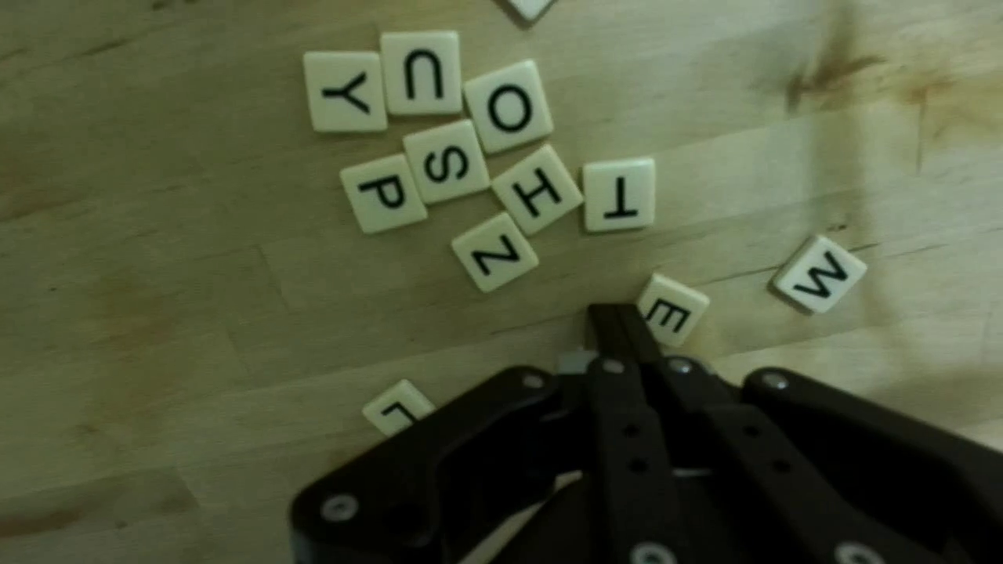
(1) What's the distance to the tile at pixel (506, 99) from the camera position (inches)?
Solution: around 5.6 inches
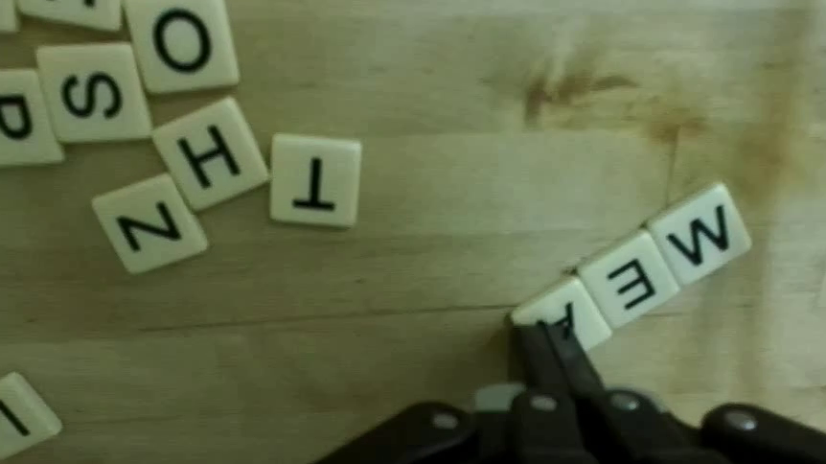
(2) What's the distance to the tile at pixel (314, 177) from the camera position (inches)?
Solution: around 5.9 inches
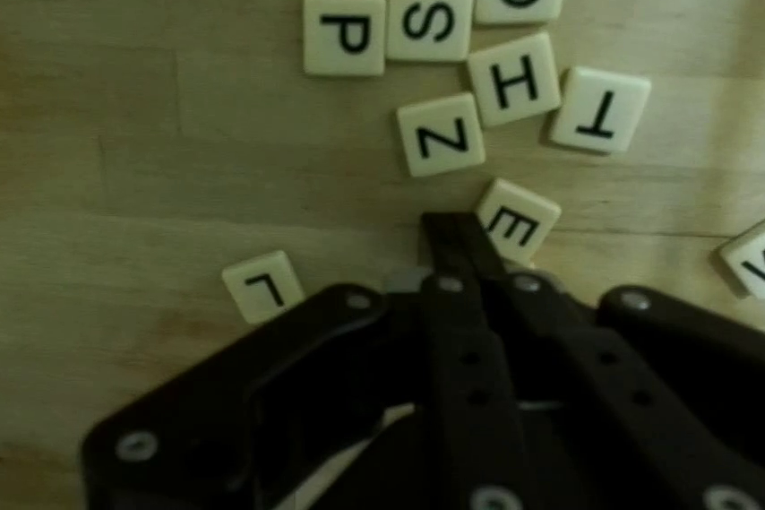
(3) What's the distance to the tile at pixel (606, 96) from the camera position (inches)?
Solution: around 6.0 inches
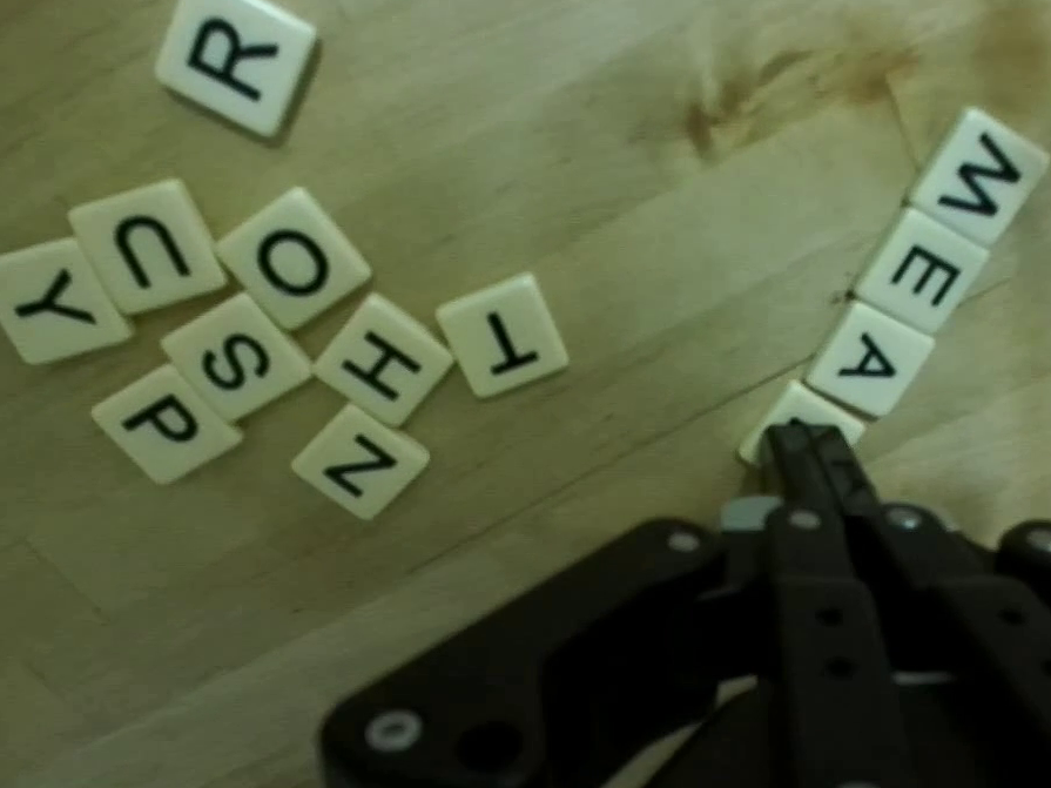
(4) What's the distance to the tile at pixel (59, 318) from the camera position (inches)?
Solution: around 5.7 inches
